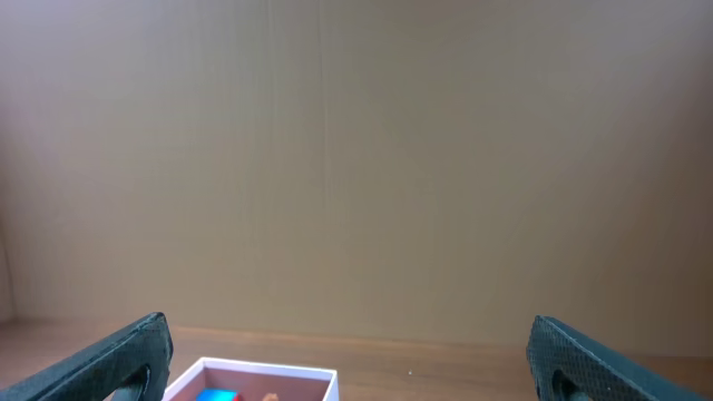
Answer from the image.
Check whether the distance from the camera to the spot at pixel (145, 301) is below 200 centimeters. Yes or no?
yes
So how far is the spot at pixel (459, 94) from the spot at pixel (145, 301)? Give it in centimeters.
77.2 centimeters
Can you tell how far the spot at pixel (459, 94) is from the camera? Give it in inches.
22.6 inches
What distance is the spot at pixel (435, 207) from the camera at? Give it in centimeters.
61.6 centimeters
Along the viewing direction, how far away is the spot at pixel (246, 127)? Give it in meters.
0.664 meters
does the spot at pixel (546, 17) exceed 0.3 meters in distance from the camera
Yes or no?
yes
